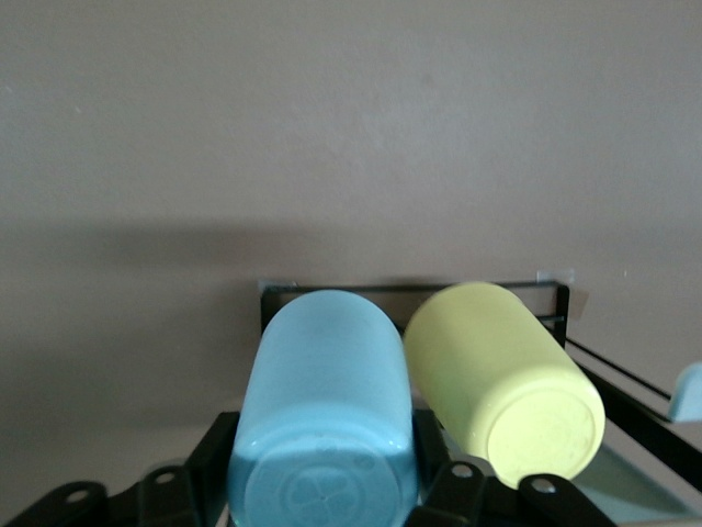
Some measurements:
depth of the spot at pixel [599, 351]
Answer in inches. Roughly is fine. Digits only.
14
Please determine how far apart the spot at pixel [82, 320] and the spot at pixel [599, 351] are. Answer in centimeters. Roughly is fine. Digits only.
40
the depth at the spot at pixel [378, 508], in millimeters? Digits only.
119
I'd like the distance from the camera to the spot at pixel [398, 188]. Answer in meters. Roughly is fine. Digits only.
0.30
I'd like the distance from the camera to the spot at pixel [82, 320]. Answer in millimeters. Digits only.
293
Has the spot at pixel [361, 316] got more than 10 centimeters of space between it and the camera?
yes
